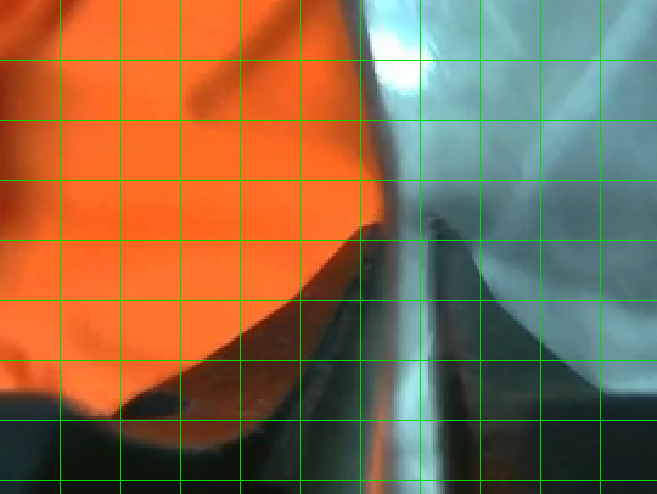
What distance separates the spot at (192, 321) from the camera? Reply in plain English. The camera is 181 millimeters from the spot at (192, 321).
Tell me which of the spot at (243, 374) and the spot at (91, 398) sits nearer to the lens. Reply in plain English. Going with the spot at (243, 374).
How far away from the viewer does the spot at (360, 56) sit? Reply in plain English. Maybe 145 millimeters.
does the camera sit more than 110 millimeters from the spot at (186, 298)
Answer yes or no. yes
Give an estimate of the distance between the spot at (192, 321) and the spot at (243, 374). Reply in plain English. approx 95 millimeters
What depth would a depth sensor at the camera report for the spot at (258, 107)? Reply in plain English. It's about 151 millimeters away.
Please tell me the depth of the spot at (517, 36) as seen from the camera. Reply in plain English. Close to 132 millimeters.
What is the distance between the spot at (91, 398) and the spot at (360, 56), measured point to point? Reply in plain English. Just about 103 millimeters.
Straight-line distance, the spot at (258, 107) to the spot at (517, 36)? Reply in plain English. I get 46 millimeters.
